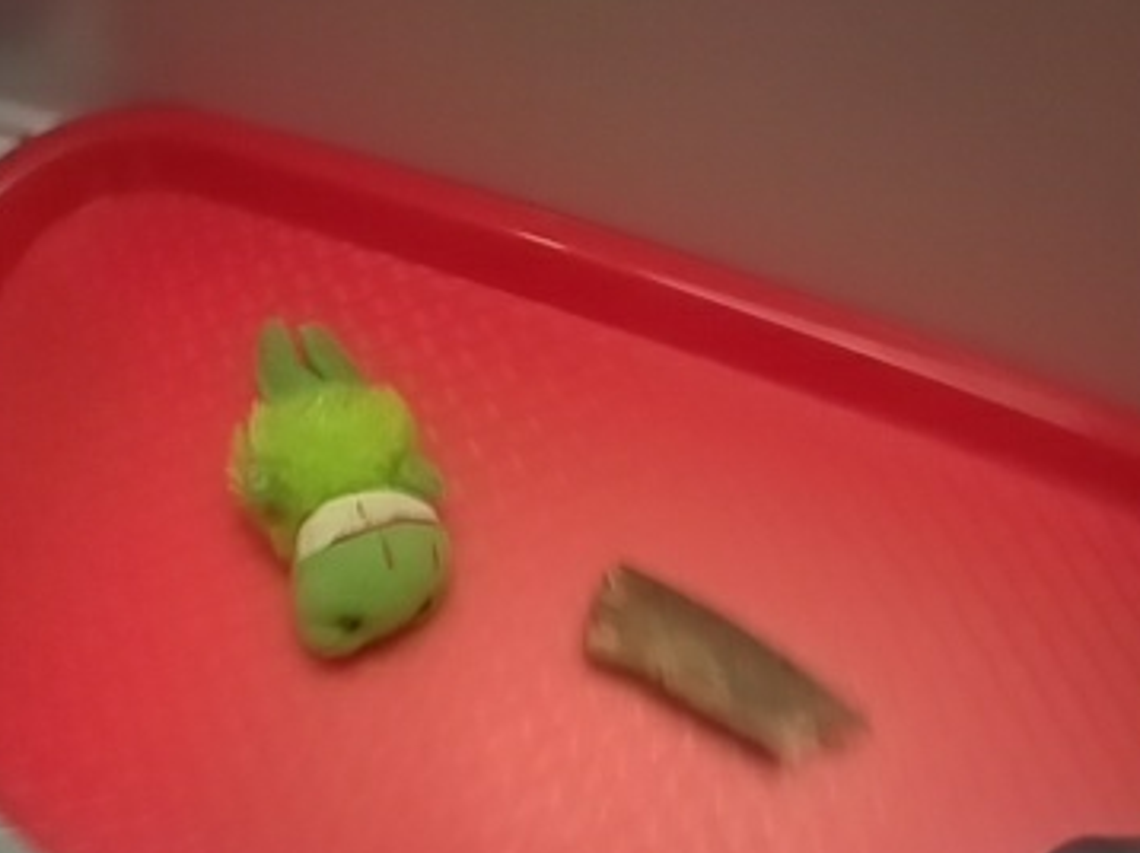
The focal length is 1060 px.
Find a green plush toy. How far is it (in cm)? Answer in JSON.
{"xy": [332, 479], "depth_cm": 22.9}
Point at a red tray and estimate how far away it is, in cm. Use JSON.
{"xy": [1090, 622], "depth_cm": 25.1}
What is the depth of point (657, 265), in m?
0.27
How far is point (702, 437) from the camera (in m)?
0.27
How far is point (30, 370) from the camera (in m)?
0.27
